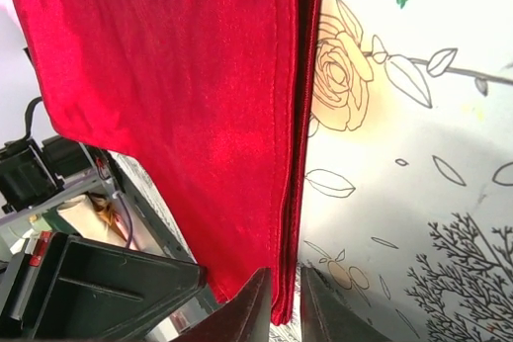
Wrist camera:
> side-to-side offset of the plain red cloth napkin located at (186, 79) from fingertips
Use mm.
Left by 38 millimetres
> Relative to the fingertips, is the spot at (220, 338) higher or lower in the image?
Lower
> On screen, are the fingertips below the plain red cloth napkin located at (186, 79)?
Yes
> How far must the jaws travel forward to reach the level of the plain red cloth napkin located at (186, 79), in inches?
2.1 inches
